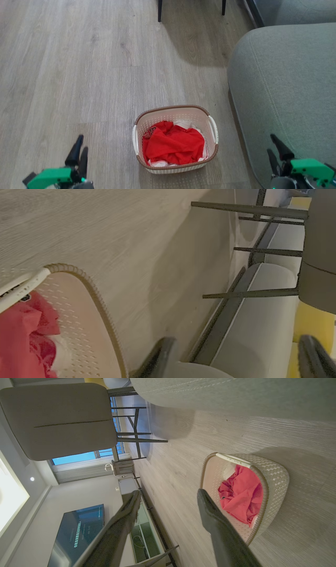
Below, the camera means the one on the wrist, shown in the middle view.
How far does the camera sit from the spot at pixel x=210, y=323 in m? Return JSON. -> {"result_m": 1.38}
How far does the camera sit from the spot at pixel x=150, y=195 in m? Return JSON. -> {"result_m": 0.85}
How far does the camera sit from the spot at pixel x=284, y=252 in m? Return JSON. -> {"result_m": 1.48}
